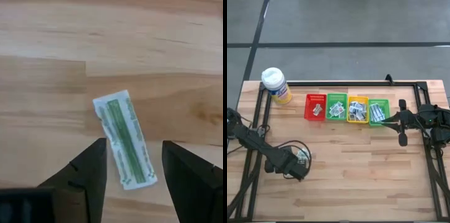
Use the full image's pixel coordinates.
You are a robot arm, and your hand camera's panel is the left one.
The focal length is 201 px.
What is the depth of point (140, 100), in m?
0.11
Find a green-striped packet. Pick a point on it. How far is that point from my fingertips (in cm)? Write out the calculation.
Where the fingertips would meet: pixel (136, 148), depth ≈ 11.0 cm
Green-striped packet: pixel (124, 139), depth ≈ 11.7 cm
Forward = object depth - fingertip depth = 11.7 - 11.0 = 0.7 cm
Right of the fingertips ≈ -0.6 cm
Down from the fingertips ≈ -0.4 cm
Straight-line distance = √(forward² + right² + down²) = √(0.7² + (-0.6)² + (-0.4)²) = 1.0 cm
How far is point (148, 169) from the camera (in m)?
0.12
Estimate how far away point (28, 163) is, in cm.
13.5
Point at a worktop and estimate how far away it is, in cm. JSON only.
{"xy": [11, 74], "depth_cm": 11.4}
